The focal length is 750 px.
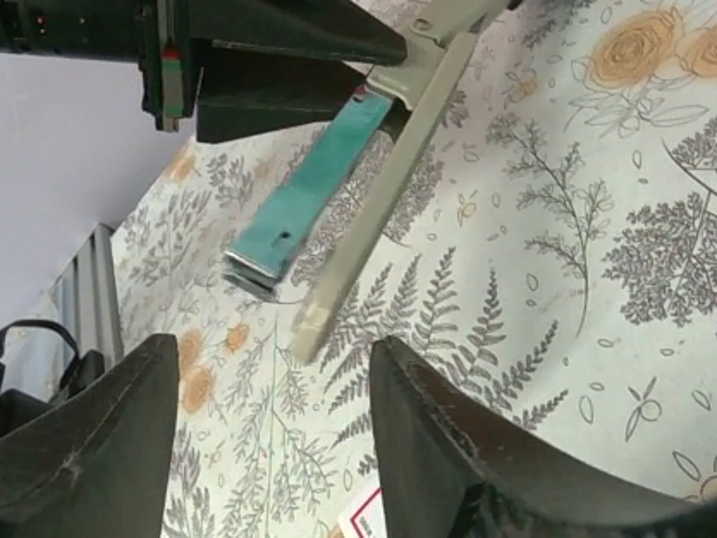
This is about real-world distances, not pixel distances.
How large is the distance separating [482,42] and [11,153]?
18.37 inches

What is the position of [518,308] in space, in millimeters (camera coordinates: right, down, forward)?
(60, 15, 292)

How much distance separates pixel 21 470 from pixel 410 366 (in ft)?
0.210

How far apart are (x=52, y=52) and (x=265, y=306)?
7.23 inches

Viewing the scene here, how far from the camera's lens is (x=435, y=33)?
0.965 ft

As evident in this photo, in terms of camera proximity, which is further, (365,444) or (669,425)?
(365,444)

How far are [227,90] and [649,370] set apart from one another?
0.180 meters

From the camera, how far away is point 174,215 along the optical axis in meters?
0.588

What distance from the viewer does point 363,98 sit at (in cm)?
27.6

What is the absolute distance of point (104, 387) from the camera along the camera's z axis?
0.109 m

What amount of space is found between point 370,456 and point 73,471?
0.237 m

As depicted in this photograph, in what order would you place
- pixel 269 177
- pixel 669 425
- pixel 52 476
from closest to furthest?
pixel 52 476 < pixel 669 425 < pixel 269 177

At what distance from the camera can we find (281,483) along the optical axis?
335 mm

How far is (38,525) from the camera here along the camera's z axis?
0.204ft

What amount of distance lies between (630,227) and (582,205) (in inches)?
0.99

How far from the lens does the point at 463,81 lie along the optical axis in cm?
39.3

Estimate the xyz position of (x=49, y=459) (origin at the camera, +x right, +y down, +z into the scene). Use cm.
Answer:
(-3.5, 2.2, 8.1)

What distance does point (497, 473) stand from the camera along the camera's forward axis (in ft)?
0.266

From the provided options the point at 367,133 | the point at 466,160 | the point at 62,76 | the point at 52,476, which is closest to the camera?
the point at 52,476

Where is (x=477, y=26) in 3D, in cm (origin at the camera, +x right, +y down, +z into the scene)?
(4.7, -9.9, 30.8)

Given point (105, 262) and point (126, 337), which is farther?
point (105, 262)

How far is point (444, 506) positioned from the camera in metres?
0.085

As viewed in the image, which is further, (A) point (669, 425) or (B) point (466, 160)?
(B) point (466, 160)
